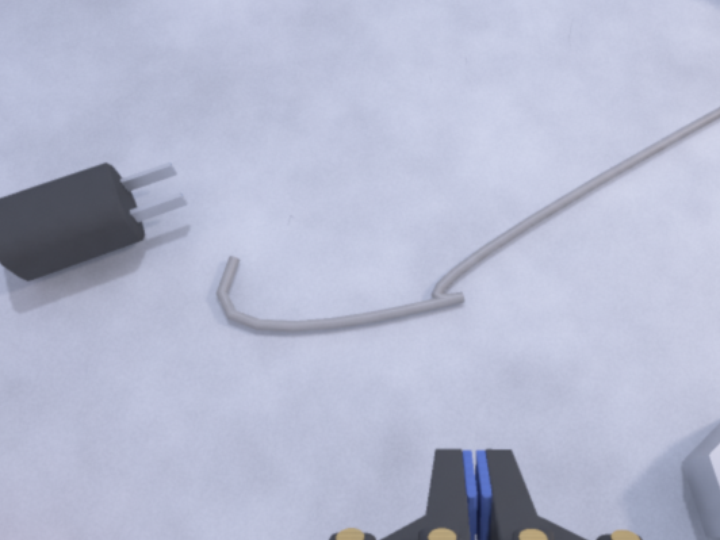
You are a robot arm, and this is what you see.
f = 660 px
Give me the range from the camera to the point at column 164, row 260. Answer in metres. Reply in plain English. 0.235 m, roughly.
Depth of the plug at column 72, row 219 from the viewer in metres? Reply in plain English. I'd estimate 0.216 m.
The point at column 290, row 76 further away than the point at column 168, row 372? Yes.
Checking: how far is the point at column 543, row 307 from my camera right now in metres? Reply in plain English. 0.220 m, roughly.
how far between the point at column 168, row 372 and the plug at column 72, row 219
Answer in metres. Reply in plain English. 0.056 m or so.
